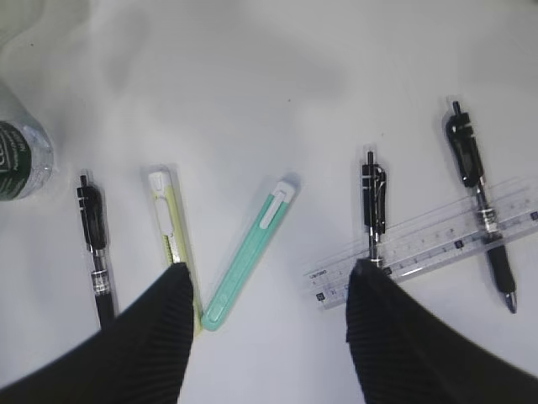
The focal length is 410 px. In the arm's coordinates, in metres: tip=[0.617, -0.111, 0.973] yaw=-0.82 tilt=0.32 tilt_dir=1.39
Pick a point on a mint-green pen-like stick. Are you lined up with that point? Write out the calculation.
Mint-green pen-like stick: at (271, 214)
Where the gripper would land: (310, 178)
Error right in the image ≈ -0.027 m
Error up in the image ≈ -0.024 m
Image right, in the arm's axes = (cos(yaw), sin(yaw)) = (cos(-0.82), sin(-0.82)) = (0.682, -0.731)
Image up, in the arm's axes = (-sin(yaw), cos(yaw)) = (0.731, 0.682)
Move = error right × image right + error up × image up = -0.027 × (0.682, -0.731) + (-0.024) × (0.731, 0.682) = (-0.036, 0.003) m
New position = tip + move = (0.617, -0.111) + (-0.036, 0.003) = (0.581, -0.108) m
Distance to move = √((-0.036)² + 0.003²) = 0.036 m
Lined up (within 0.02 m)? 0.036 ≥ 0.02, so no
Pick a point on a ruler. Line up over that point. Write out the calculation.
Ruler: at (443, 236)
Where the gripper would land: (310, 178)
Error right in the image ≈ 0.090 m
Error up in the image ≈ -0.034 m
Image right, in the arm's axes = (cos(yaw), sin(yaw)) = (cos(-0.82), sin(-0.82)) = (0.682, -0.731)
Image up, in the arm's axes = (-sin(yaw), cos(yaw)) = (0.731, 0.682)
Move = error right × image right + error up × image up = 0.090 × (0.682, -0.731) + (-0.034) × (0.731, 0.682) = (0.037, -0.089) m
New position = tip + move = (0.617, -0.111) + (0.037, -0.089) = (0.654, -0.200) m
Distance to move = √(0.037² + (-0.089)²) = 0.096 m
Lined up to begin with (within 0.02 m)? 0.096 ≥ 0.02, so no
